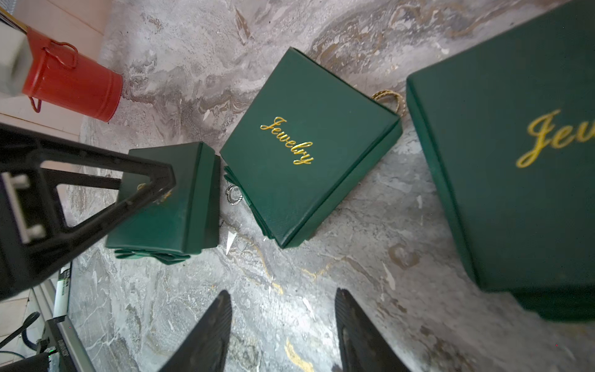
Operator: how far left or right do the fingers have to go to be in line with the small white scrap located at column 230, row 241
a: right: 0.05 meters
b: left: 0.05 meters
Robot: b
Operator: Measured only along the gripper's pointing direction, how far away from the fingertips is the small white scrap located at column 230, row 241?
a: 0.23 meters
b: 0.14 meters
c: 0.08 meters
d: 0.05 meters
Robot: c
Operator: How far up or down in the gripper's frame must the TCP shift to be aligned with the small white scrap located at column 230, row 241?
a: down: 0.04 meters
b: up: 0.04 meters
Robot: a
